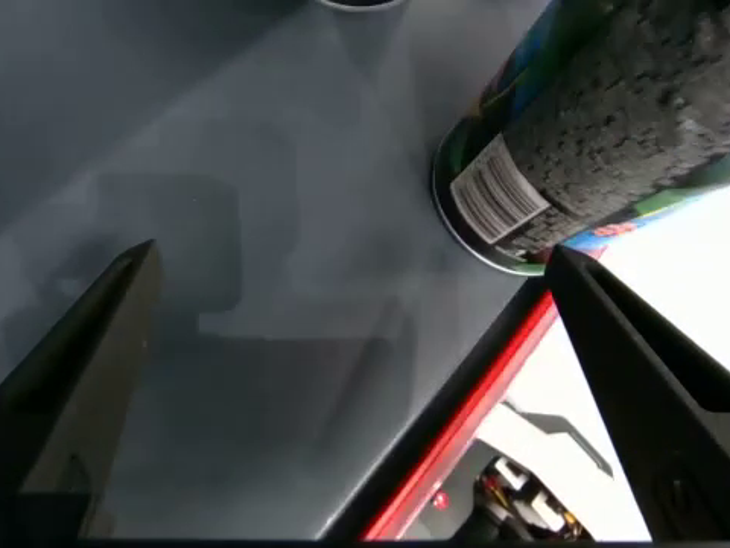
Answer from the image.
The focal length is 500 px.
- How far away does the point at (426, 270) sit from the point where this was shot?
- About 6.8 inches from the camera.
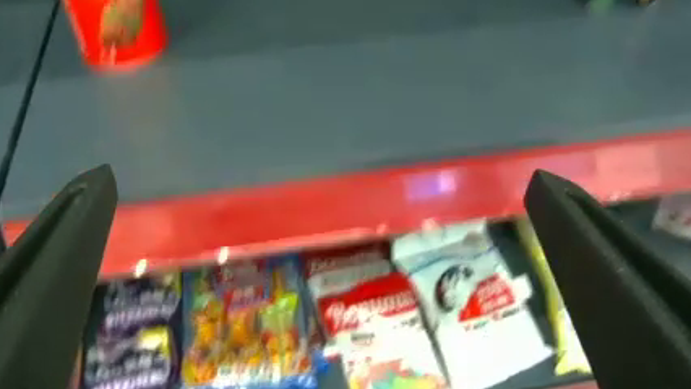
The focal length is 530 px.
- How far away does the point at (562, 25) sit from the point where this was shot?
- About 17.2 inches from the camera.
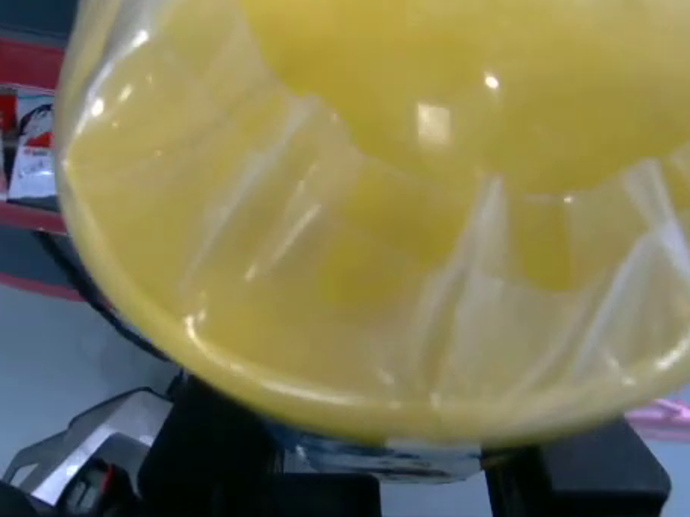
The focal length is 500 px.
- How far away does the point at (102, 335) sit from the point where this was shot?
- About 46.8 inches from the camera.
